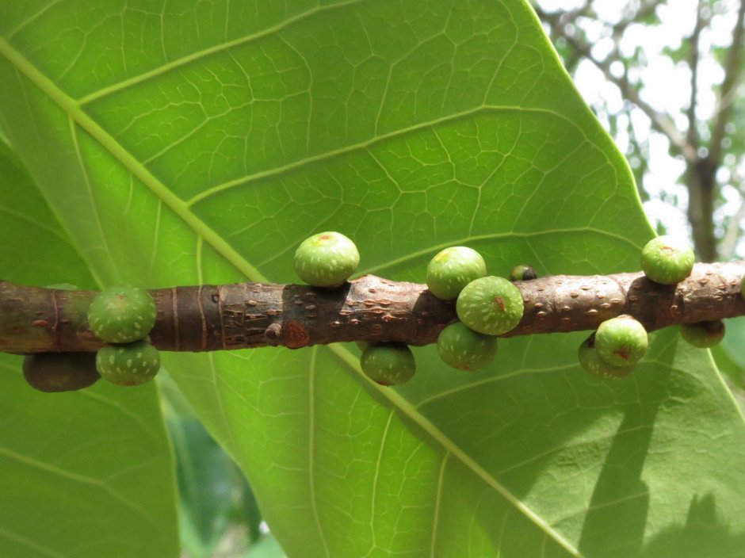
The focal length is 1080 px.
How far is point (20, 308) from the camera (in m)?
0.154
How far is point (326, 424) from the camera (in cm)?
20.4
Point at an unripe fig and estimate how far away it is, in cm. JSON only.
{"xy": [60, 371], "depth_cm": 16.1}
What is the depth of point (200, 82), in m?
0.182
